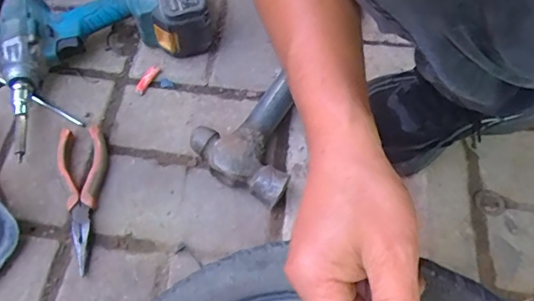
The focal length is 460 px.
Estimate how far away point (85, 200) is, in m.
0.461
